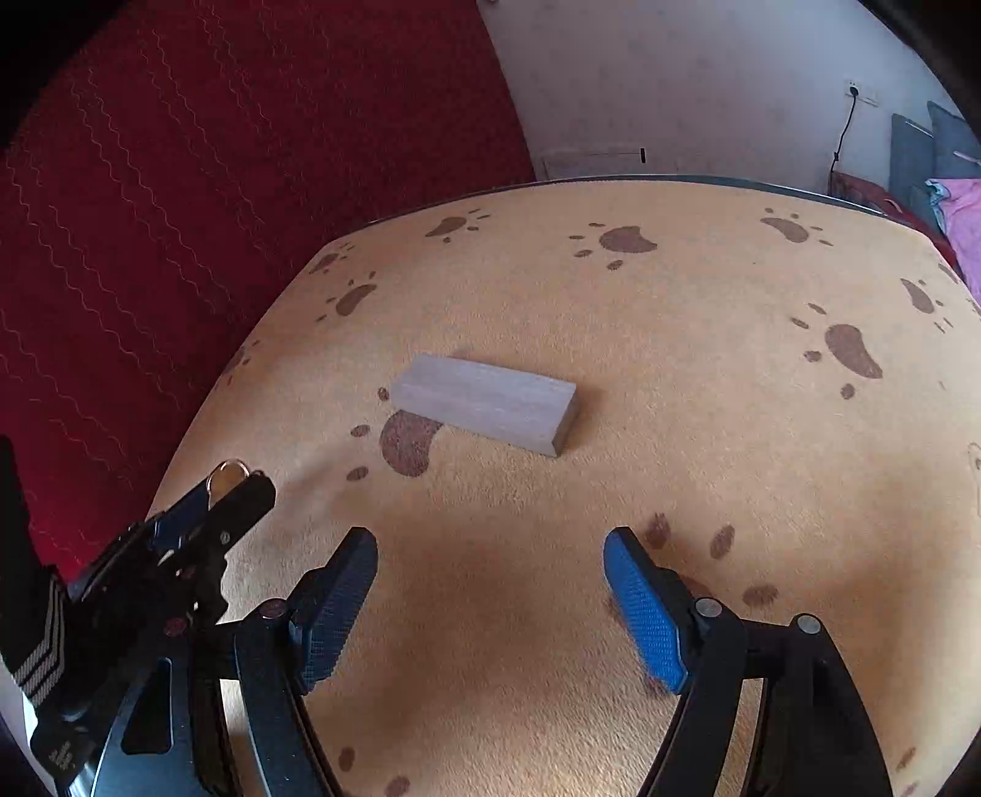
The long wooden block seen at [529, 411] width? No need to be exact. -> 3 centimetres.
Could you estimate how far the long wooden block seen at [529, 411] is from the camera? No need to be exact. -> 15 centimetres.
